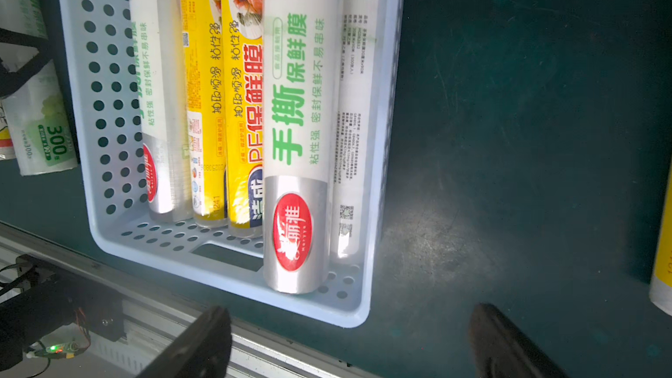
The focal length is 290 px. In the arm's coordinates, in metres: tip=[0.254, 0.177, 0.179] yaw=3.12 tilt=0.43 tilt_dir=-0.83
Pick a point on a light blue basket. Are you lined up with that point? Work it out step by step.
Light blue basket: at (97, 38)
Where the gripper would land: (409, 190)
Error right in the image ≈ -0.248 m
Error up in the image ≈ 0.117 m
Image right, in the arm's axes = (cos(yaw), sin(yaw)) = (cos(3.12), sin(3.12)) = (-1.000, 0.022)
Image up, in the arm's axes = (-sin(yaw), cos(yaw)) = (-0.022, -1.000)
Move = error right × image right + error up × image up = -0.248 × (-1.000, 0.022) + 0.117 × (-0.022, -1.000) = (0.245, -0.122) m
Goal = tip + move = (0.254, 0.177) + (0.245, -0.122) = (0.499, 0.055) m
Distance to move = √(0.245² + (-0.122)²) = 0.274 m
Lined up (within 0.02 m)? 0.274 ≥ 0.02, so no
